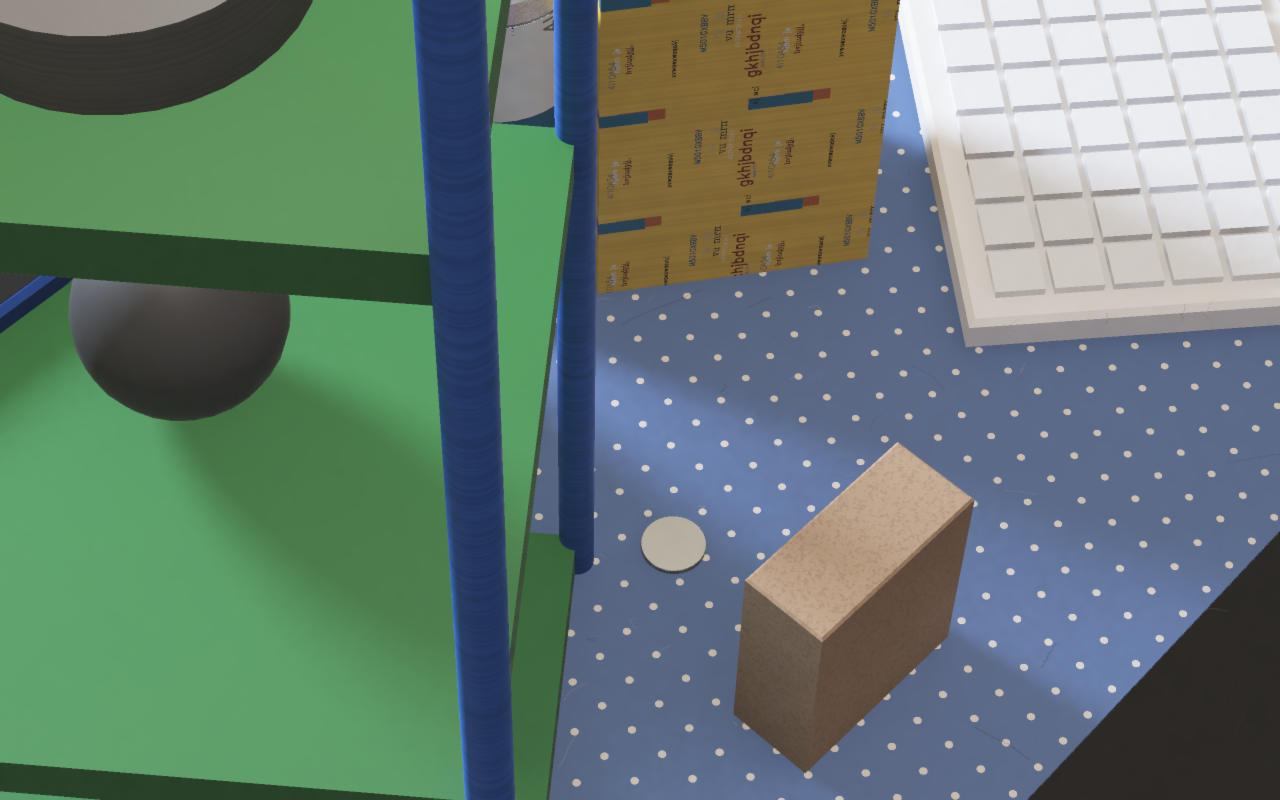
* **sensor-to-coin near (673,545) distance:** 884 mm.
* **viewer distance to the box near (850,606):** 788 mm.
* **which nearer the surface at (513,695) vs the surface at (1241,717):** The surface at (513,695).
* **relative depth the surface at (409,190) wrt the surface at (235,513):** -182 mm.
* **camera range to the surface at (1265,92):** 976 mm.
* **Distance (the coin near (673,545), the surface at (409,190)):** 420 mm.
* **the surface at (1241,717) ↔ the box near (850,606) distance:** 940 mm.
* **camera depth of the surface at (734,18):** 847 mm.
